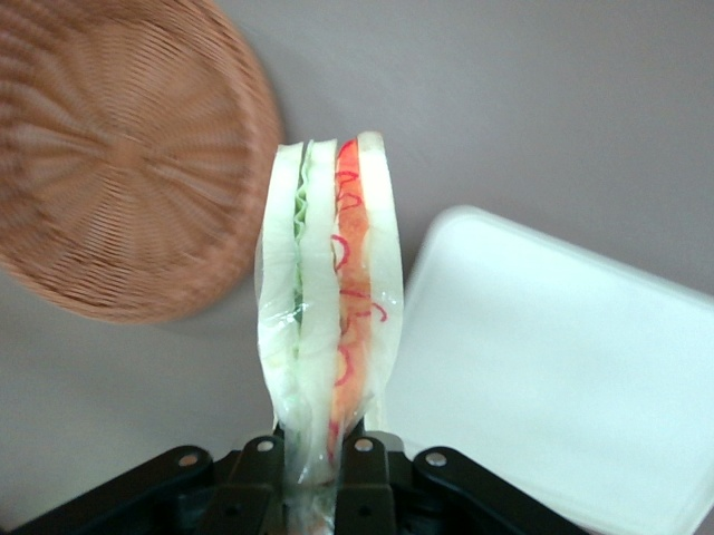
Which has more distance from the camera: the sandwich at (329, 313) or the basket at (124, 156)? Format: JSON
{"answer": "basket"}
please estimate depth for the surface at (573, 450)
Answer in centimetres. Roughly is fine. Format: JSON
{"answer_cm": 45}
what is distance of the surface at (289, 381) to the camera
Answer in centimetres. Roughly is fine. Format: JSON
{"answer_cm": 13}
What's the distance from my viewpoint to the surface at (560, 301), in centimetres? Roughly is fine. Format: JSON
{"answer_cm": 41}
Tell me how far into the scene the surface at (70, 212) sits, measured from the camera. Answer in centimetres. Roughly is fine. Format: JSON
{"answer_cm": 40}
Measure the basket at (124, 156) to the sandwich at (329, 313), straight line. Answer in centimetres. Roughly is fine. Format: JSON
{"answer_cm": 35}
